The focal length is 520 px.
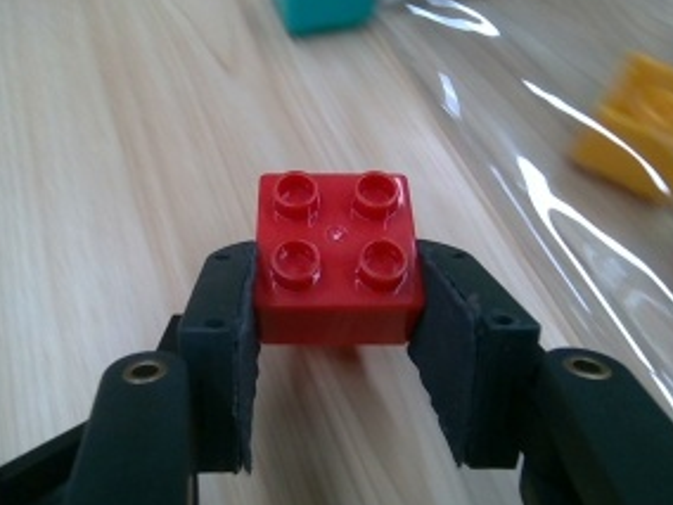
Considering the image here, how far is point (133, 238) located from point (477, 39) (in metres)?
0.14

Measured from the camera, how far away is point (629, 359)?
13.4 cm

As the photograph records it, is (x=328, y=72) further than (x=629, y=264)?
Yes

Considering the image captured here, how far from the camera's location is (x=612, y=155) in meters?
0.15

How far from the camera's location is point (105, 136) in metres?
0.15

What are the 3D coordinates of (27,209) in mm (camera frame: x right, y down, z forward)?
(-86, -12, 137)

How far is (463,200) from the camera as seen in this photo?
153 mm

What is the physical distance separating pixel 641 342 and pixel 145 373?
124mm

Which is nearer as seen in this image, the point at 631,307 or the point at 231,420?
the point at 231,420

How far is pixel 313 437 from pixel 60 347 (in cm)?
6.4

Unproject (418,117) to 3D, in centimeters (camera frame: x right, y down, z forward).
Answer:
(2.6, -4.4, 16.9)

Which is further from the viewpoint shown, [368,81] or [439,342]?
[368,81]

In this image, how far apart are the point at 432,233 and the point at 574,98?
78mm

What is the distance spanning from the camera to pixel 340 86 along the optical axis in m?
0.17

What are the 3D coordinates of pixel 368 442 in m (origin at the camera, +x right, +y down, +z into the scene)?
(0.007, 0.042, 0.116)

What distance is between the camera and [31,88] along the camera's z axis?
0.523 ft

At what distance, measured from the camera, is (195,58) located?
174 millimetres

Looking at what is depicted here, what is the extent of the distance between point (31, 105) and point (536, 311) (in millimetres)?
162

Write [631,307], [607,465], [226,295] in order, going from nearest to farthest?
[607,465], [226,295], [631,307]

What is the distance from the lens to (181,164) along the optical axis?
15.0 centimetres

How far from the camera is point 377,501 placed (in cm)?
11.1

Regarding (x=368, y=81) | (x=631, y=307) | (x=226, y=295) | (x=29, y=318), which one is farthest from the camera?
(x=368, y=81)

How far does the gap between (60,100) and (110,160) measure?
3.2 centimetres
